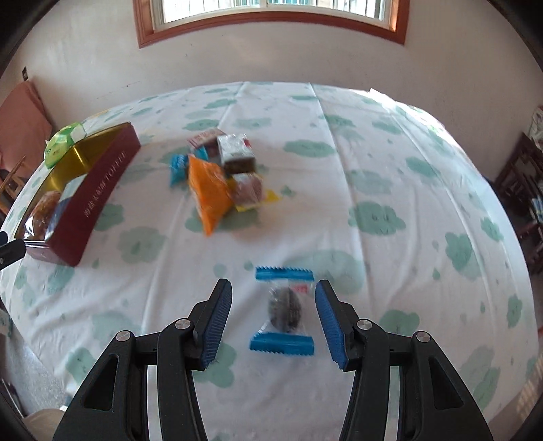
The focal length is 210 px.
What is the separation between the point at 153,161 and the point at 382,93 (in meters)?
1.247

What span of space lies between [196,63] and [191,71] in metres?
0.062

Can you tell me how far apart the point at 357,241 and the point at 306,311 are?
79 mm

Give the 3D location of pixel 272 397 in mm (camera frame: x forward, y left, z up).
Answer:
(108, 0, -113)

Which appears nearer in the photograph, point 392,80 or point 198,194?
point 198,194

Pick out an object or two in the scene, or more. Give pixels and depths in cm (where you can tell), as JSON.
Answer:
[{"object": "white cloth", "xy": [373, 170], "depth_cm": 23.9}, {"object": "small clear cookie packet", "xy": [283, 309]}, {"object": "orange packet", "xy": [210, 193], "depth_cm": 16.7}, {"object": "tin", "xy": [102, 193], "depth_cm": 20.2}, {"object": "blue packet", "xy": [178, 166], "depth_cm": 21.0}]

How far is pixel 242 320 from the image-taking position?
0.461ft

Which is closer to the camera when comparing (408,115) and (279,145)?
(279,145)

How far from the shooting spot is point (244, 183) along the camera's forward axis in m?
0.188

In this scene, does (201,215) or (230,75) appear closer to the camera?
(201,215)

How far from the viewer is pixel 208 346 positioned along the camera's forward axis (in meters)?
0.066

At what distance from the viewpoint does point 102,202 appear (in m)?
0.204

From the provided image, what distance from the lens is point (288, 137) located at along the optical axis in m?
0.277

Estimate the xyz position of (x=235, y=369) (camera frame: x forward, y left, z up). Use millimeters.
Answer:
(119, 25, -96)

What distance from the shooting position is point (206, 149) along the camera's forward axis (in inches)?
9.37

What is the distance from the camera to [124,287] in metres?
0.150

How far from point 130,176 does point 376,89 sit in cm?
125.9

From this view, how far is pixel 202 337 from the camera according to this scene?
66 mm
